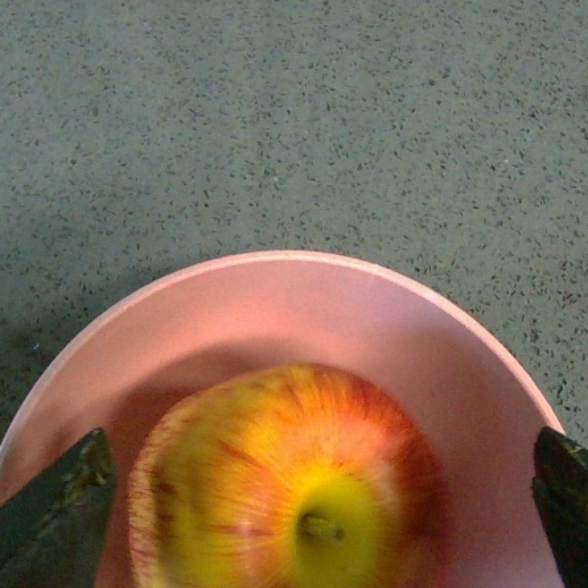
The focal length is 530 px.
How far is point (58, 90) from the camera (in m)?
0.228
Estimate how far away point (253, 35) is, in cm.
24.4
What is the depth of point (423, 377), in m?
0.141
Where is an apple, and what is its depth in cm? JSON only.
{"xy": [287, 496], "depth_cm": 10.3}
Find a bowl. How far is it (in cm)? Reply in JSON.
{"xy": [222, 317], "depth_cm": 14.0}
